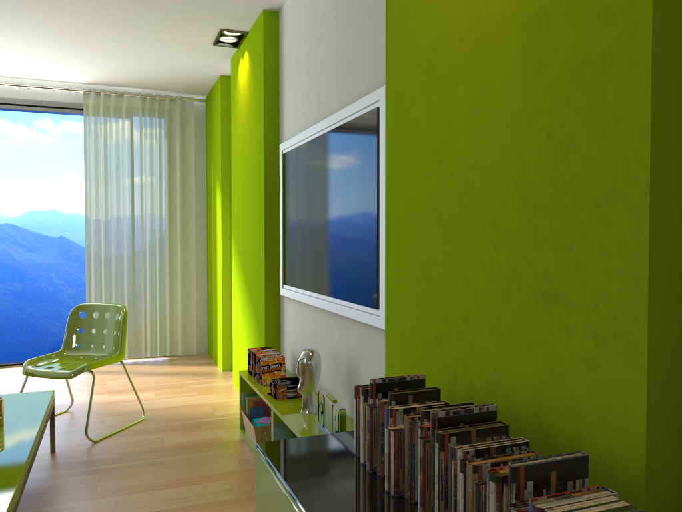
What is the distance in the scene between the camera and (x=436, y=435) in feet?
4.04

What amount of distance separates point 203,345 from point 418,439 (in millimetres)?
5108

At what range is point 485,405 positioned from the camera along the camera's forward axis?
4.35 feet

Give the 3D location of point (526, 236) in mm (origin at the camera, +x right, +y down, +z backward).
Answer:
(432, -46, -1374)

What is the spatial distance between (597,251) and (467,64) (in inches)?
26.8

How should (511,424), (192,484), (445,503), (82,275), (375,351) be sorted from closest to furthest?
1. (445,503)
2. (511,424)
3. (375,351)
4. (192,484)
5. (82,275)

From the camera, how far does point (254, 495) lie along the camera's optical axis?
2.75m

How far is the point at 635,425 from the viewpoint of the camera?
109cm

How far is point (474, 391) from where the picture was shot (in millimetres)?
1581

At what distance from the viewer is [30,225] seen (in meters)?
11.0

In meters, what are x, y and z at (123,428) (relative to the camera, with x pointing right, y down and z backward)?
(-1.36, 1.08, -3.69)

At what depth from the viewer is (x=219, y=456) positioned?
3.24 m

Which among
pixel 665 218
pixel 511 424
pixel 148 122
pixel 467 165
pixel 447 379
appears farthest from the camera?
pixel 148 122

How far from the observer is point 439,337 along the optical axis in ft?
5.73

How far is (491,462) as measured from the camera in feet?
3.69

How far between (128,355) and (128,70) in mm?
2636

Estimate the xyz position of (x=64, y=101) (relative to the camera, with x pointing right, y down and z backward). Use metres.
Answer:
(-2.62, -1.46, -5.58)

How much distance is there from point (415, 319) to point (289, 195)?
177cm

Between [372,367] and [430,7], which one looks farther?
[372,367]

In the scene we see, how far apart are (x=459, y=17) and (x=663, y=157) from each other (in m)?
0.78

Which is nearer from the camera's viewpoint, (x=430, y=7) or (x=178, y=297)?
(x=430, y=7)

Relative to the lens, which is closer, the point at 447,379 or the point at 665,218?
the point at 665,218

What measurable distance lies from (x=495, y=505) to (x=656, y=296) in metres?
0.47
